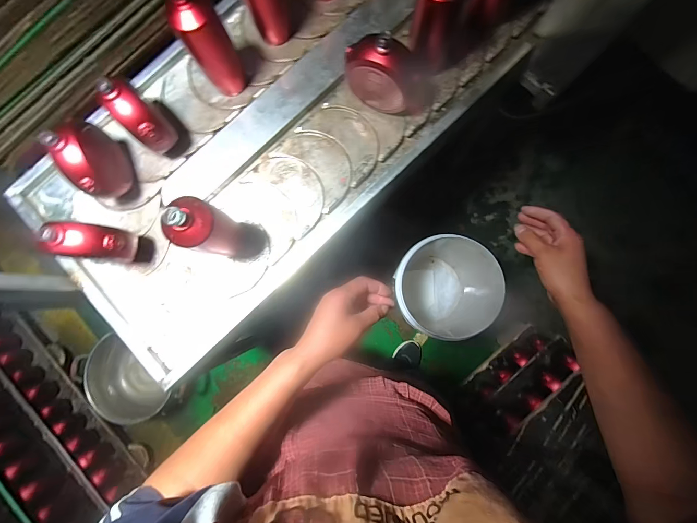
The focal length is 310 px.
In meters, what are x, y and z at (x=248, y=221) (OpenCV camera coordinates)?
(-0.204, -0.082, 0.638)

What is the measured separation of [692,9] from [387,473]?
1285 millimetres

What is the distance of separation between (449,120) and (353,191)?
23.9 centimetres

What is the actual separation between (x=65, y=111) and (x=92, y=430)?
1.268 metres

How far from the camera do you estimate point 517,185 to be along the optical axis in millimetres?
1324

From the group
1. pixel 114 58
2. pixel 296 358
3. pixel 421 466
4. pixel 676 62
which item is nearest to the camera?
pixel 421 466

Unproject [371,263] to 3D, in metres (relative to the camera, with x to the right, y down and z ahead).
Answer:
(0.073, 0.006, 1.013)

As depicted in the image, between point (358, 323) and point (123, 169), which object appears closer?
point (358, 323)

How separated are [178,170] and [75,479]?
106.0 cm

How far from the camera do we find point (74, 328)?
4.467 ft

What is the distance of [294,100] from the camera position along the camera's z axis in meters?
0.647

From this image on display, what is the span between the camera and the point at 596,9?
0.514m

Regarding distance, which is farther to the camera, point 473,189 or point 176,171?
point 473,189

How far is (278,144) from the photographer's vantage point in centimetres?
65.6

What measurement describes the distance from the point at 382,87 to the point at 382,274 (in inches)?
22.90

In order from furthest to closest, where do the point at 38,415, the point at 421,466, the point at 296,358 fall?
the point at 38,415, the point at 296,358, the point at 421,466

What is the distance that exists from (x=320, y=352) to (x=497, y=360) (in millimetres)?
989

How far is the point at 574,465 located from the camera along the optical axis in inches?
30.10

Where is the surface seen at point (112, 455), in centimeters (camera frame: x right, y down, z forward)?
(-86.4, 71.1, 115.2)

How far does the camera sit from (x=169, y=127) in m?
0.614

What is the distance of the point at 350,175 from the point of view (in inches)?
25.02

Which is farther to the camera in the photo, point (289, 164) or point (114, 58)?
point (114, 58)

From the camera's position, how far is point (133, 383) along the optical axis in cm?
120.9
